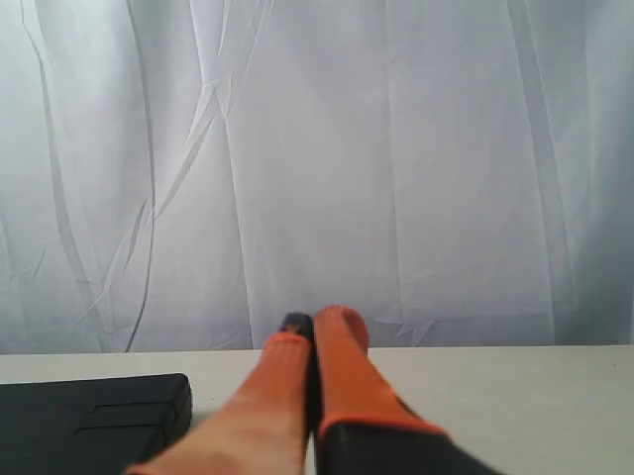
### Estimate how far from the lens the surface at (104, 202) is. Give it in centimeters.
79.5 cm

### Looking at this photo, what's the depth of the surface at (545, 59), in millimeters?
685 mm

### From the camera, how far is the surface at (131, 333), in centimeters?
83.1 cm

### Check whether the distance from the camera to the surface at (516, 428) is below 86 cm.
yes

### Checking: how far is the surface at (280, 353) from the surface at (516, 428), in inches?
19.9 in

